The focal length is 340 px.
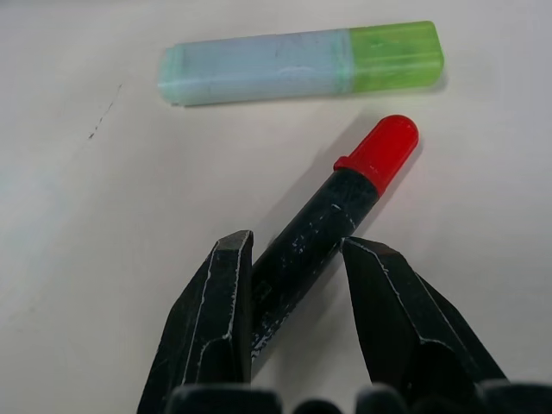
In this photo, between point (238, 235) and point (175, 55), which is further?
point (175, 55)

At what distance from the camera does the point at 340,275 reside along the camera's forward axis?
0.121 meters

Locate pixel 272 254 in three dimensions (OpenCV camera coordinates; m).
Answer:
(0.000, 0.014, 0.103)

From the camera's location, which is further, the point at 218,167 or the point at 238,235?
the point at 218,167

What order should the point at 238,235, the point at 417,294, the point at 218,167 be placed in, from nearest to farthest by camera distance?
1. the point at 417,294
2. the point at 238,235
3. the point at 218,167

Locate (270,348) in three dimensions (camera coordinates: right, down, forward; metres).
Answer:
(0.000, 0.045, 0.109)

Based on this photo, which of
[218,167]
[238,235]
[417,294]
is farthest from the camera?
[218,167]

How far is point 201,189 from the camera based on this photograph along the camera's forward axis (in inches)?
5.13

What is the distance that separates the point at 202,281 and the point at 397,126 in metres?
0.095

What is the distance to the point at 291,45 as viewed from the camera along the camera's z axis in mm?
135

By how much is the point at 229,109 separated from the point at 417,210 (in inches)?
3.38

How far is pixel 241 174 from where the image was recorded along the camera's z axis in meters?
0.132

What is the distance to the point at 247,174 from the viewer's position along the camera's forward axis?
0.132 m

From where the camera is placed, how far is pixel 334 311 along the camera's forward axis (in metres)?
0.114

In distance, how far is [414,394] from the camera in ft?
0.208

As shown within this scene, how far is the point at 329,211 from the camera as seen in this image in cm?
11.2

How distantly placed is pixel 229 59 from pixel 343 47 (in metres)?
0.045

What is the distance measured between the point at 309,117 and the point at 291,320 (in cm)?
8.1

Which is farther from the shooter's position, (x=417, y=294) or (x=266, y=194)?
(x=266, y=194)

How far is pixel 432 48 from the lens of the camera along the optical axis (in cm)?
13.3

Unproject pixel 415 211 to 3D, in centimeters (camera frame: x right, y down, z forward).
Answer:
(5.4, 0.2, 12.7)

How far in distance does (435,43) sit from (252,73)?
0.243ft

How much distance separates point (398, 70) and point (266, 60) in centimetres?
5.2
